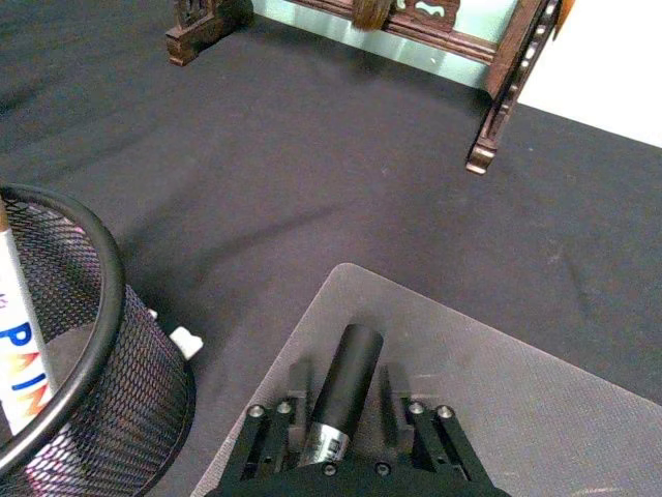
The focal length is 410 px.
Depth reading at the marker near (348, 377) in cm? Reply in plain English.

The depth at the marker near (348, 377) is 17.0 cm.

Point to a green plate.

I don't see the green plate anywhere in the frame.

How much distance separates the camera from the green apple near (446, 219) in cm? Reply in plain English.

I don't see any green apple in this image.

